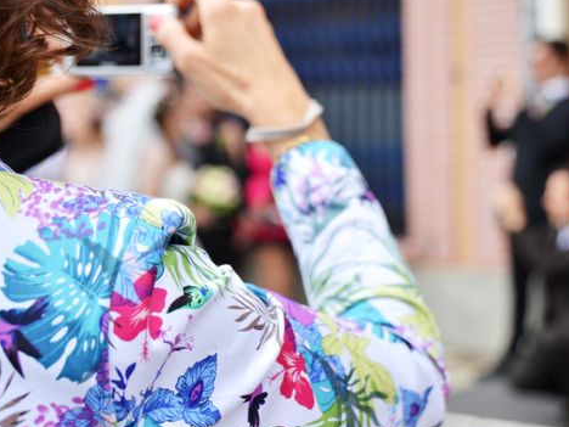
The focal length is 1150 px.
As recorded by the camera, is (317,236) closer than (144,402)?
No

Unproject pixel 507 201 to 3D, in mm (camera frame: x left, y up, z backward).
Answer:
(-1349, 73, -6946)

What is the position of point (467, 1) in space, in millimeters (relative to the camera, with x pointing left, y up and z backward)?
(-1228, 1420, -7688)

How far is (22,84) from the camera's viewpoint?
100 cm

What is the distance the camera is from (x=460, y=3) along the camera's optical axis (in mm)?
7775

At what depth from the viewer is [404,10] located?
8.15m

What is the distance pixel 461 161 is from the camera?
26.0ft

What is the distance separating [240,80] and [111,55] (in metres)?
0.25

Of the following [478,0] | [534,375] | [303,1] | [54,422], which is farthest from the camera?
[303,1]

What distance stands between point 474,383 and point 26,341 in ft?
20.8

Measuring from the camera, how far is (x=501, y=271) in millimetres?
7658

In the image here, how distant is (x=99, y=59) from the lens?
1519 millimetres

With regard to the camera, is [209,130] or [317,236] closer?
[317,236]

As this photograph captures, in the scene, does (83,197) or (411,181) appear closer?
(83,197)

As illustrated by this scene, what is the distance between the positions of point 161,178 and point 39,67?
6.56 m

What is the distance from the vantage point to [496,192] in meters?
7.40

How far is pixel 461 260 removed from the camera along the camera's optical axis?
313 inches

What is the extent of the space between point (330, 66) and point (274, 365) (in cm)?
812

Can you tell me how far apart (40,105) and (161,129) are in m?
6.48

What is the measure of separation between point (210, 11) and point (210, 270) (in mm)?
440

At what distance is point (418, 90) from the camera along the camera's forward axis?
26.4 ft

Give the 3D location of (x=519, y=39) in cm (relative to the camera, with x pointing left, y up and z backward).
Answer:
(-154, 114, -748)

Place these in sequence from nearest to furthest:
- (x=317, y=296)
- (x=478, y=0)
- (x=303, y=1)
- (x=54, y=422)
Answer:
(x=54, y=422) < (x=317, y=296) < (x=478, y=0) < (x=303, y=1)
